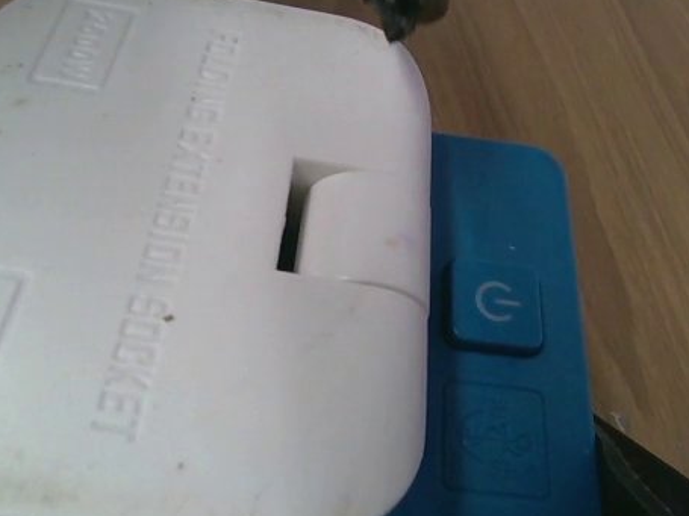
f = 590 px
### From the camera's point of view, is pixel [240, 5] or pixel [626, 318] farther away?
The more distant is pixel [626, 318].

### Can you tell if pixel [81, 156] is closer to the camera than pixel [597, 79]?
Yes

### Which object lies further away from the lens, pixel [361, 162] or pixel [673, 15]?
The more distant is pixel [673, 15].

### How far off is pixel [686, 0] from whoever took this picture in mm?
It's about 286 millimetres away.

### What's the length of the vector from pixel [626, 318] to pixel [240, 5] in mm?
Just about 164 millimetres.

